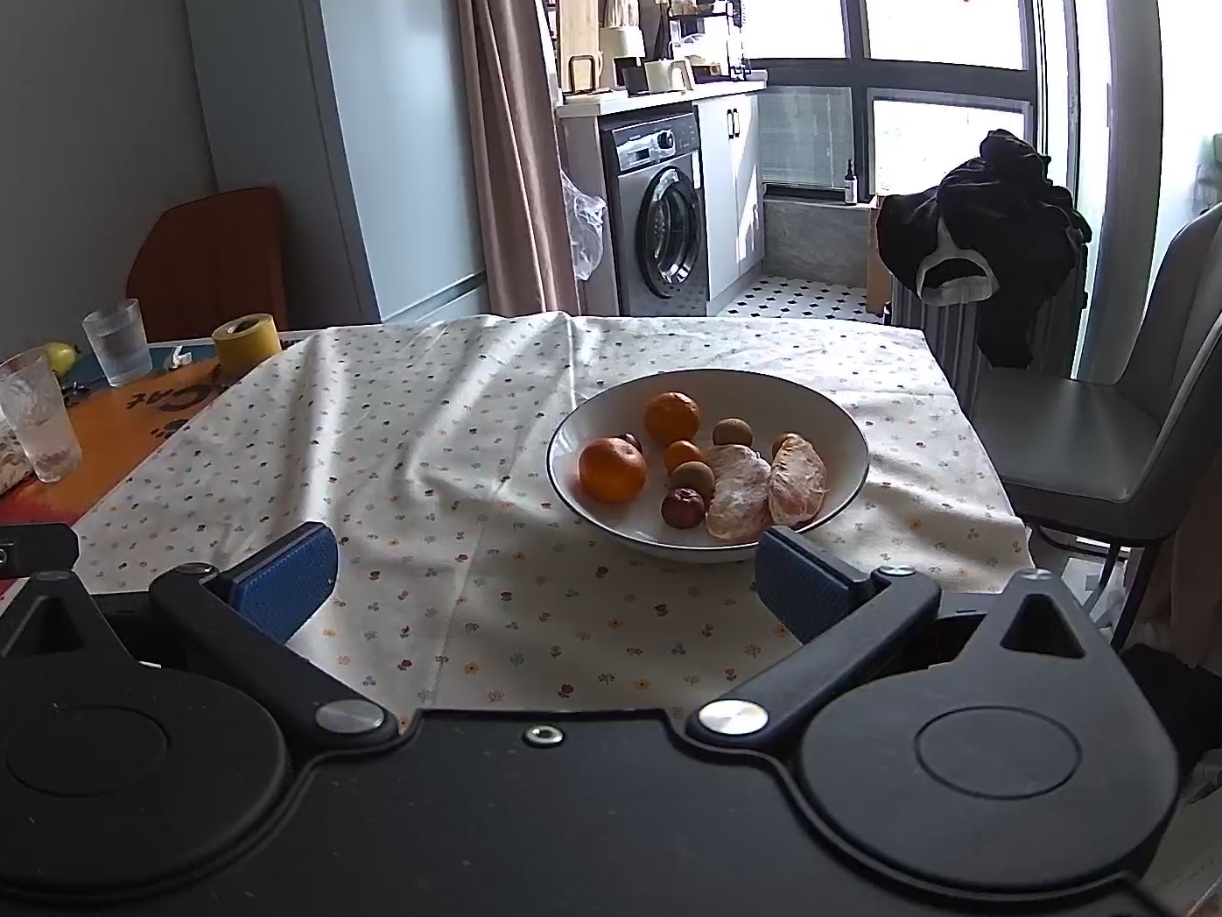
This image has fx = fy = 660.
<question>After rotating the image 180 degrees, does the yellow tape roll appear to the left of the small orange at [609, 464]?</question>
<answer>no</answer>
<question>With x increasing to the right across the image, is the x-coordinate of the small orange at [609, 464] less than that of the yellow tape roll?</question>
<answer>no</answer>
